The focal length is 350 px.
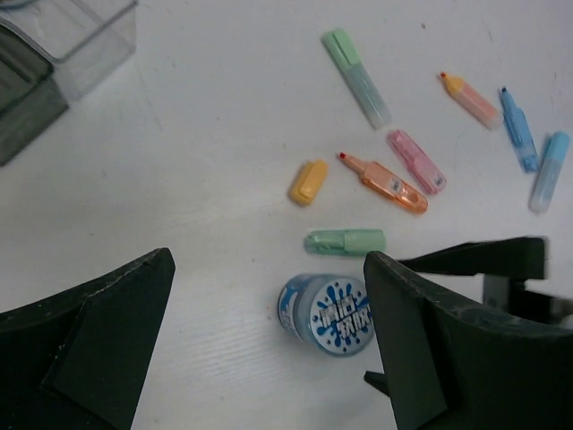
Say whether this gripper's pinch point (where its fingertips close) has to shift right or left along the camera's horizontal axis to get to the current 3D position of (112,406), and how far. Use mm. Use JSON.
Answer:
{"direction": "left", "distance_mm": 42}

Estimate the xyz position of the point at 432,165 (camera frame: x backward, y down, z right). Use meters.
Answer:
(-0.395, -0.060, 0.173)

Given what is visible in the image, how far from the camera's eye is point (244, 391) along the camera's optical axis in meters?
0.312

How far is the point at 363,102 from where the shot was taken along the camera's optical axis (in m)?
0.382

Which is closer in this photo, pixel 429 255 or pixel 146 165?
pixel 429 255

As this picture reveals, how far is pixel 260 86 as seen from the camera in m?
0.352

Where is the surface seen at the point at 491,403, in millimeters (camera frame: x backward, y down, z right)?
(-63, 34, 39)

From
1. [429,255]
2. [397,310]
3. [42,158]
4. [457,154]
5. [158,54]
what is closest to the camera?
[397,310]

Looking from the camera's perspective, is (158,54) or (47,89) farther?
(158,54)

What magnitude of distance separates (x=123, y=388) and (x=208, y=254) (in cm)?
21.2

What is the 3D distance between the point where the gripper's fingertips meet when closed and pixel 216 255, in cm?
17.8

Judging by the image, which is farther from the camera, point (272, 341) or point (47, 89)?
point (272, 341)

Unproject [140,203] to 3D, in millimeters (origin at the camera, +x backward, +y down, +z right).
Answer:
(-302, -13, -121)

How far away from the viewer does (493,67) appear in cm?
46.4

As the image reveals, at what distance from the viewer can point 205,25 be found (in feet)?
1.118

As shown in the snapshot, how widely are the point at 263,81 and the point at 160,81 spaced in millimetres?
100

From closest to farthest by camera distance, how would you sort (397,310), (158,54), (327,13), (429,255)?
(397,310)
(429,255)
(158,54)
(327,13)

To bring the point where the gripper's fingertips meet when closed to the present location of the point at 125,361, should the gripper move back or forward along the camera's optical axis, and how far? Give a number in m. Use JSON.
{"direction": "back", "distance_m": 0.042}

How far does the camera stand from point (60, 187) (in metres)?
0.284

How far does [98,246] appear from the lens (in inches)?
11.35

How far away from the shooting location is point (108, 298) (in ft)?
0.319

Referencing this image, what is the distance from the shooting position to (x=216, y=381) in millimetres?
305

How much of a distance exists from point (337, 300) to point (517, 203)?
1.060 feet

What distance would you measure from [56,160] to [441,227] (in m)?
0.392

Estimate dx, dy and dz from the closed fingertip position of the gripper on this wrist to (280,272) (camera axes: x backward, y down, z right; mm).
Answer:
(-186, 35, 6)

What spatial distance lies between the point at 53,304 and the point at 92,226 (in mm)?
224

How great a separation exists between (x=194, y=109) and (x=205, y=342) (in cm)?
21.2
